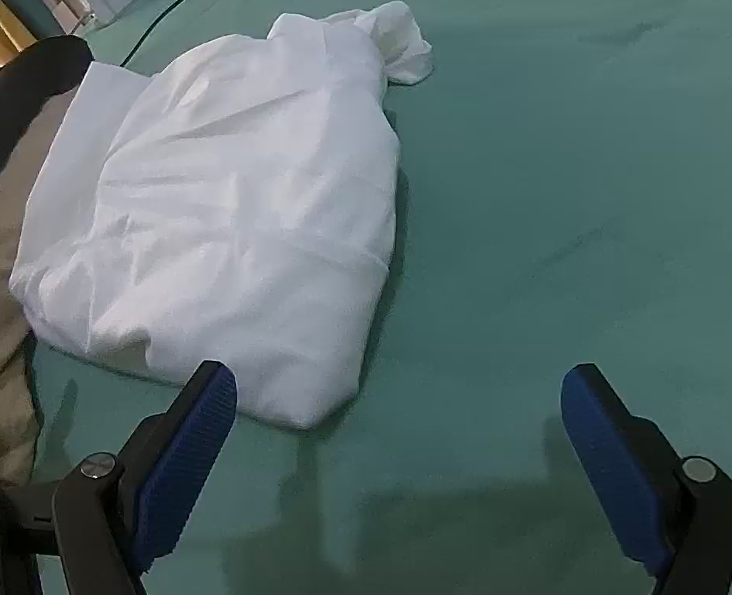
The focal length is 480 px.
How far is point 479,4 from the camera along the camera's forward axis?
0.262 metres

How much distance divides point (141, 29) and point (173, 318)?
447 mm

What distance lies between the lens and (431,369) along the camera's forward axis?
0.178 m

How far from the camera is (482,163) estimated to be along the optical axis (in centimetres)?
20.8

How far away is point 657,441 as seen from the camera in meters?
0.078

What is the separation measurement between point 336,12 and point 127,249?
235 millimetres

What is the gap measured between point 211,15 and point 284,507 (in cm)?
41.8

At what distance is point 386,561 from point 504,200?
15.2cm

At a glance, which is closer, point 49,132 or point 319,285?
point 319,285

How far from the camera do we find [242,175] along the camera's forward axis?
0.179 m

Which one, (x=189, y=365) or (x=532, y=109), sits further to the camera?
(x=532, y=109)

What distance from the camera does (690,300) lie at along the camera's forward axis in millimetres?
151

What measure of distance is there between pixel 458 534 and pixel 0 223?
0.318 metres

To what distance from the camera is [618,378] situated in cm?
15.1

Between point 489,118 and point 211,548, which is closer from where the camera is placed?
point 211,548

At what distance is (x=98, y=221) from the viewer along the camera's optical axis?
211mm

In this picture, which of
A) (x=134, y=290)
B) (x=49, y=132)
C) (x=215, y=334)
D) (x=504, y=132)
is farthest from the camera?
(x=49, y=132)

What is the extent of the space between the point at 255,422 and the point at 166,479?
11.5 centimetres

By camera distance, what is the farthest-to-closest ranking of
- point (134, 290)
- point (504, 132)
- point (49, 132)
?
point (49, 132) → point (504, 132) → point (134, 290)

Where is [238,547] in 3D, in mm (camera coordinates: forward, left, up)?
(172, 53, -102)

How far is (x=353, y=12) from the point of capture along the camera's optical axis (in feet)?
0.920

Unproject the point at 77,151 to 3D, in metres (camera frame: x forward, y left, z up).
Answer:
(0.238, 0.174, 0.081)

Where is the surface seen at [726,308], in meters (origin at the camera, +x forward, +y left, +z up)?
(0.144, -0.135, -0.008)
